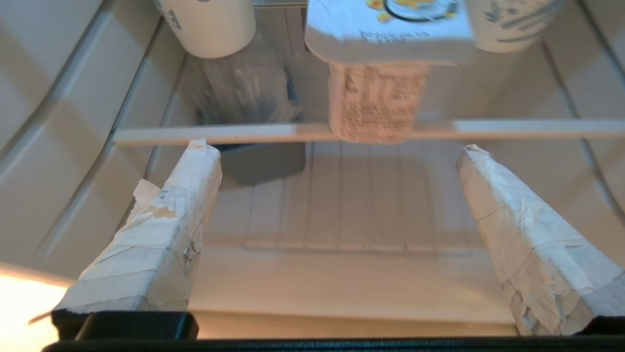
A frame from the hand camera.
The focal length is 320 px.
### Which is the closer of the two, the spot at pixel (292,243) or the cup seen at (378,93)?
The cup seen at (378,93).

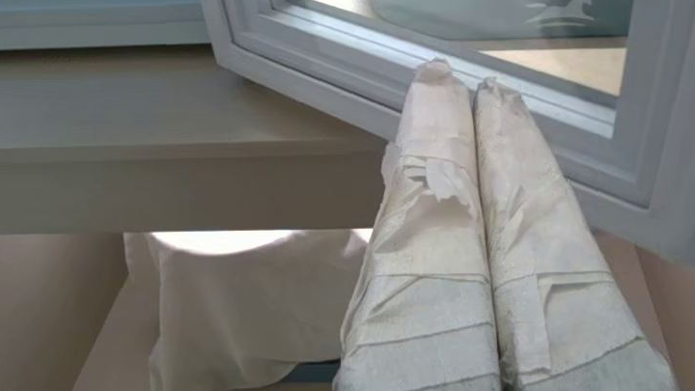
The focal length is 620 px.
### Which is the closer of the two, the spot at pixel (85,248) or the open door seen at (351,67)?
The open door seen at (351,67).

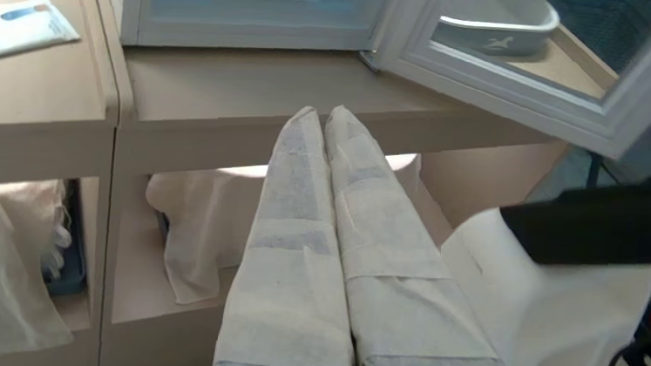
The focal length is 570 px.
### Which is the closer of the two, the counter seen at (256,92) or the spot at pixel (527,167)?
The counter seen at (256,92).

